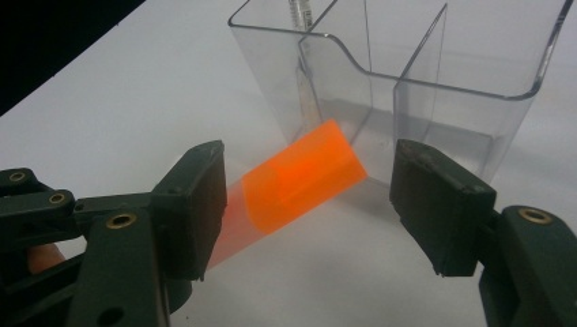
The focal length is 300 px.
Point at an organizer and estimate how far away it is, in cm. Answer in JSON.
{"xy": [421, 70], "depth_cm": 13.5}
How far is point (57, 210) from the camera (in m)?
0.109
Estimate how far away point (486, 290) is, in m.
0.068
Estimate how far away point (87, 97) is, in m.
0.359
